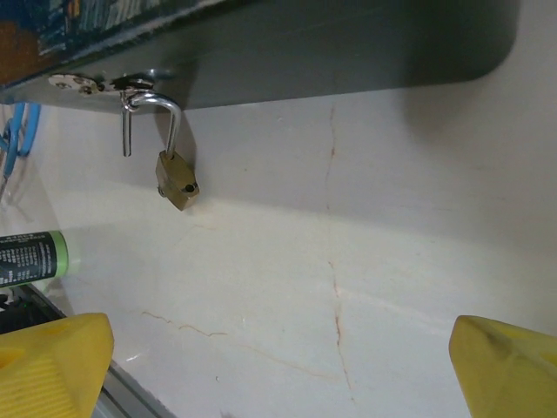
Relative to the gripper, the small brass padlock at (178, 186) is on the left.
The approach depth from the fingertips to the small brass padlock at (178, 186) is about 100 mm.
